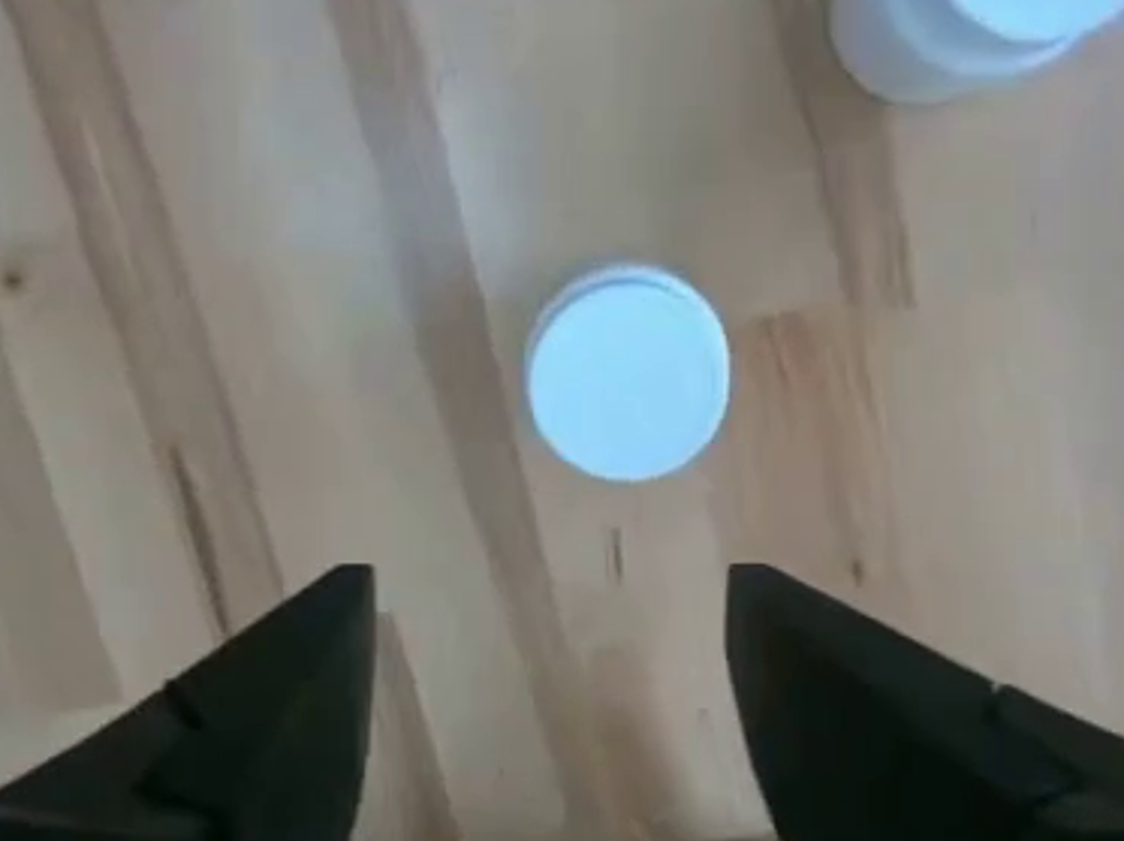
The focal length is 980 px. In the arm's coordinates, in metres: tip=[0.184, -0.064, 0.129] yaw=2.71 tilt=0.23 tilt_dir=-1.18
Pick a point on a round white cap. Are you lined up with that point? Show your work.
Round white cap: at (628, 360)
Going straight down, the gripper lands at: (600, 477)
Error right in the image ~ 0.004 m
Error up in the image ~ 0.020 m
Image right, in the arm's axes = (cos(yaw), sin(yaw)) = (cos(2.71), sin(2.71)) = (-0.908, 0.418)
Image up, in the arm's axes = (-sin(yaw), cos(yaw)) = (-0.418, -0.908)
Move = error right * image right + error up * image up = 0.004 * (-0.908, 0.418) + 0.020 * (-0.418, -0.908) = (-0.012, -0.016) m
Target = tip + move = (0.184, -0.064) + (-0.012, -0.016) = (0.172, -0.080) m
Length of the move = sqrt((-0.012)**2 + (-0.016)**2) = 0.02000 m
Lined up (within 0.02 m)? 0.02000 >= 0.02, so no
